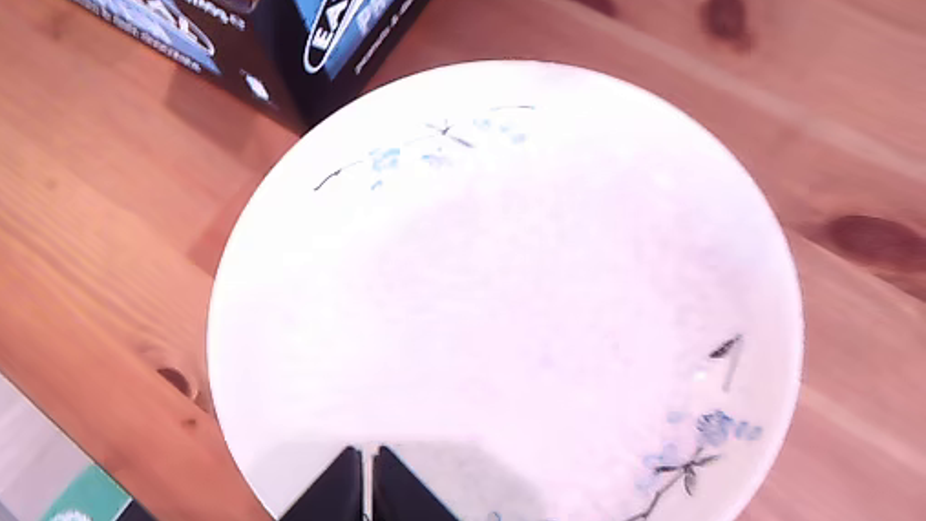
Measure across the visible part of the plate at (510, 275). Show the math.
True size ≈ 19.2 cm
Opposite edges: (233, 228), (793, 408)
Size in the image = √((793 - 233)² + (408 - 228)²) = 588 px
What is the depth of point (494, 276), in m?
0.307
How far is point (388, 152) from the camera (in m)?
0.323
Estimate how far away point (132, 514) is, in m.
0.318
